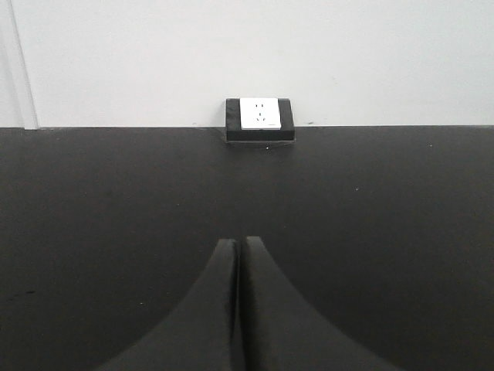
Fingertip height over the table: 8.8 inches
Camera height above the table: 12.0 inches
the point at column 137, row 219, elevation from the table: 0.0 inches
